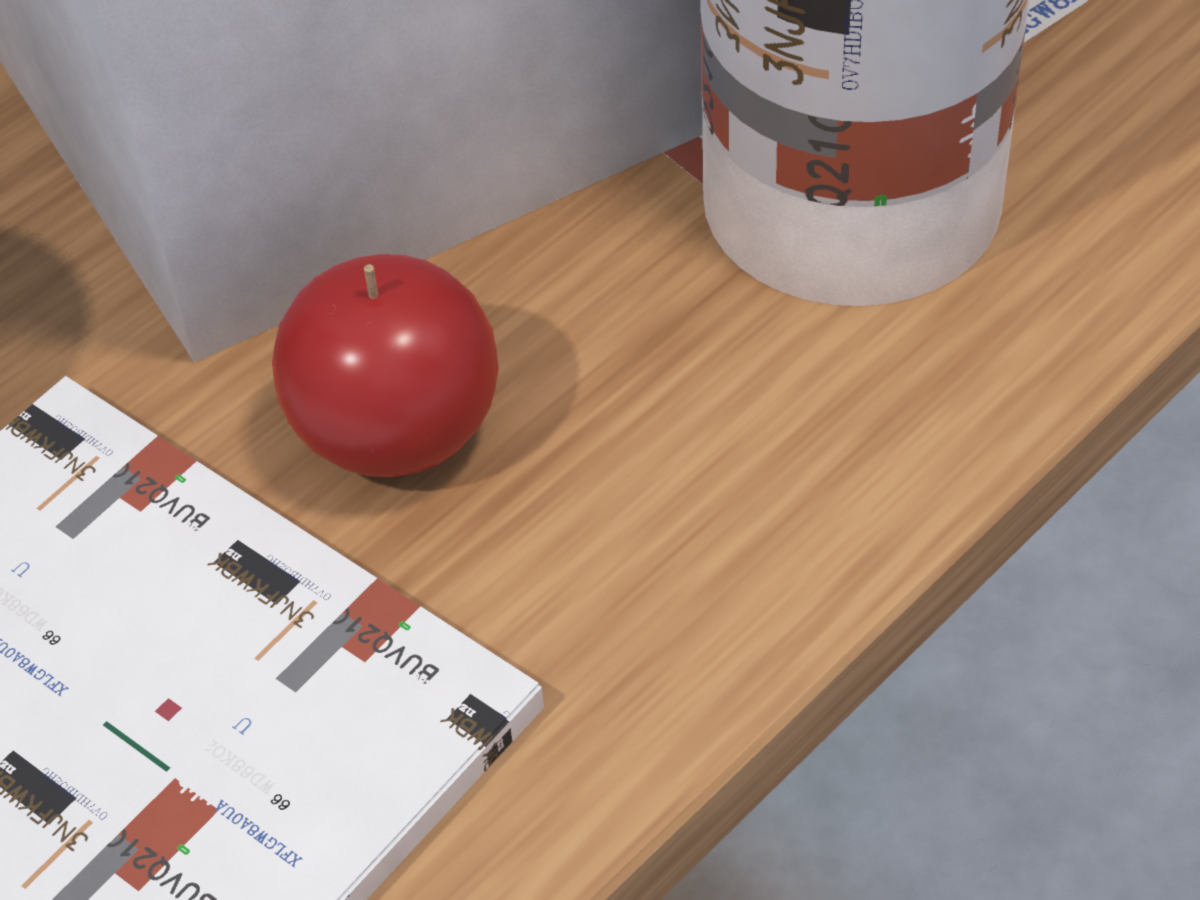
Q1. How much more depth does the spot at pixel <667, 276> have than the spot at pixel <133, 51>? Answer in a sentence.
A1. It's 10.0 cm deeper.

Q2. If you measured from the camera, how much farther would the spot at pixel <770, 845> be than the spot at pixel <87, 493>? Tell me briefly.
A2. Around 71.9 cm, I think.

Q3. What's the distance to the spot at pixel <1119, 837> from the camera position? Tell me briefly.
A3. About 133.7 cm from the camera.

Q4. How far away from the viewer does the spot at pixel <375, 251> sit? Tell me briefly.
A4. Looks like 67.4 cm.

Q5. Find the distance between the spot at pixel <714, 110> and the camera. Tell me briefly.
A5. Maybe 64.8 cm.

